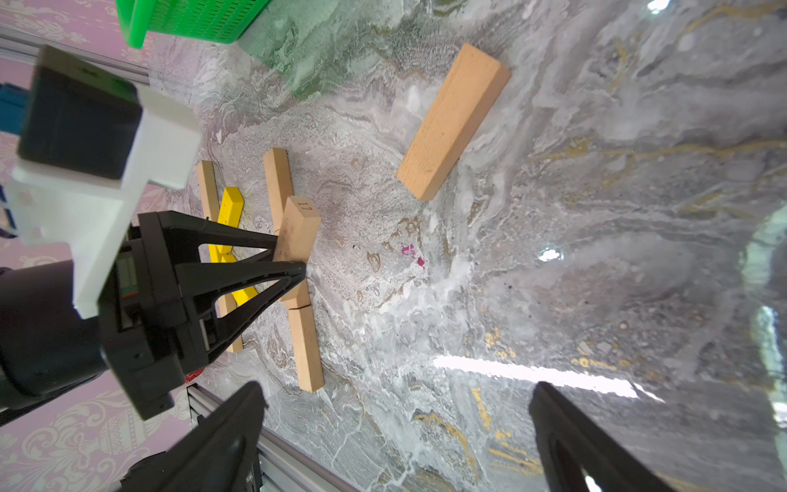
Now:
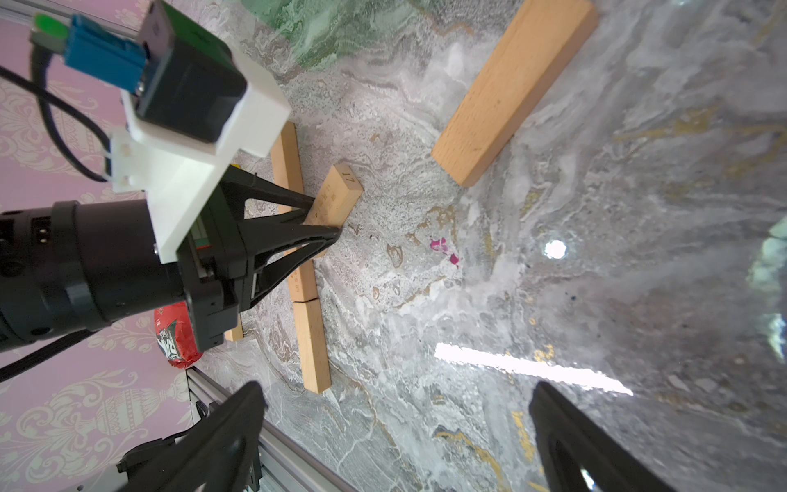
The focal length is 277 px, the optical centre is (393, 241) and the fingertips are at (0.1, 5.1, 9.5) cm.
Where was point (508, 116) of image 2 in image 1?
[450, 145]
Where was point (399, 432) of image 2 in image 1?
[384, 420]
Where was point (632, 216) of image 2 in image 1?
[545, 219]
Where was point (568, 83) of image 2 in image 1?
[494, 118]
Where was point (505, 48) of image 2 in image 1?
[445, 93]
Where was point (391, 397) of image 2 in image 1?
[376, 388]
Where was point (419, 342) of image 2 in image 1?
[396, 336]
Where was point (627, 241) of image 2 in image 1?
[543, 239]
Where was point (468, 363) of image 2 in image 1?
[436, 350]
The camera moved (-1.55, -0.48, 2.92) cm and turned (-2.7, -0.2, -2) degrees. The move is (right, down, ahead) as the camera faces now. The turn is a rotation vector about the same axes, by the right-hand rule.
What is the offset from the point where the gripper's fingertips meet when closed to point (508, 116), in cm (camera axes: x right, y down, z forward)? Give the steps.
Match in image 1: (450, 145)
Lens distortion: small
Without the rotation = (450, 145) rotated by (2.7, 0.2, 2) degrees = (456, 132)
Shift in x = 456 - 508 = -52 px
Pixels from centre = 456 - 393 = 63 px
Depth = (focal length * move right - pixels from centre * move ahead) / shift = (277 * (-1.55) - 63 * 2.92) / (-52) = (-429.35 - 183.96) / (-52) = -613.31 / (-52) = 11.8 cm
Right of the camera ~ 4.9 cm
Down from the camera ~ -5.0 cm
Offset = (right, down, depth) - fingertips = (4.9, -5.0, 11.8) - (0.1, 5.1, 9.5) = (4.8, -10.1, 2.3) cm
Would the fingertips close on that exact spot? no
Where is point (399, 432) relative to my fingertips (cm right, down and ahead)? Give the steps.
Match in image 1: (384, 420)
Lens distortion: small
Without the rotation = (384, 420) rotated by (2.7, 0.2, 2) degrees = (379, 402)
Shift in y = 402 - 432 = -30 px
Pixels from centre = 402 - 241 = 161 px
Depth = (focal length * move down - pixels from centre * move ahead) / shift = (277 * (-0.48) - 161 * 2.92) / (-30) = (-132.96 - 470.12) / (-30) = -603.08 / (-30) = 20.1 cm
Right of the camera ~ 0.5 cm
Down from the camera ~ 13.0 cm
Offset = (right, down, depth) - fingertips = (0.5, 13.0, 20.1) - (0.1, 5.1, 9.5) = (0.4, 7.9, 10.6) cm
Would the fingertips close on that exact spot? no
